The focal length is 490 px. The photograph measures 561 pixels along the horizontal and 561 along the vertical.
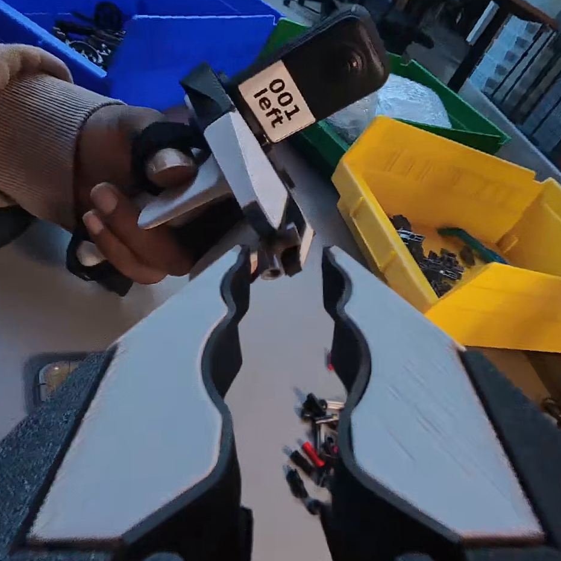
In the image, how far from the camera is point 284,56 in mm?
268

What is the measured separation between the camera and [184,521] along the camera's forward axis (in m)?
0.07

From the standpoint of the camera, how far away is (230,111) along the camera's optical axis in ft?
0.63

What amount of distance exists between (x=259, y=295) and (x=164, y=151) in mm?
179

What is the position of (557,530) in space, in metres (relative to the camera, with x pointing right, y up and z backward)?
(0.037, -0.033, -0.061)

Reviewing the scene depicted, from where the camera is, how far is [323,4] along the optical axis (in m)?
4.31

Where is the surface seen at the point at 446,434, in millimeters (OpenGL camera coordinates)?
(27, -25, -76)

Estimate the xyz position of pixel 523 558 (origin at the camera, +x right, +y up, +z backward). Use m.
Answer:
(0.031, -0.035, -0.059)

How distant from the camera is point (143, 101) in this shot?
0.46 metres

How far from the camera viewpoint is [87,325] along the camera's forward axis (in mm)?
282

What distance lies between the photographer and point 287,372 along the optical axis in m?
0.32

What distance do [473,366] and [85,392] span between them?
0.230ft

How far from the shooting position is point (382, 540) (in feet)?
0.23

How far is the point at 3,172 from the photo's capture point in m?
0.27
